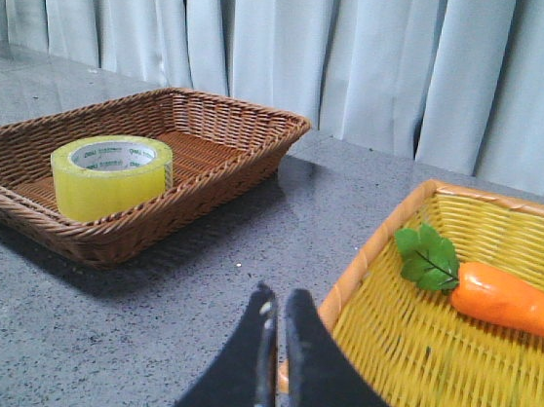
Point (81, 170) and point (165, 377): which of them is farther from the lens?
Point (81, 170)
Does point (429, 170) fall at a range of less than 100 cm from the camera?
Yep
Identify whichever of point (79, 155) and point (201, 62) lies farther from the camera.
Point (201, 62)
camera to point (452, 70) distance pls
57.4 cm
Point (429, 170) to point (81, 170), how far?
42.5 cm
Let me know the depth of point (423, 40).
57.8 cm
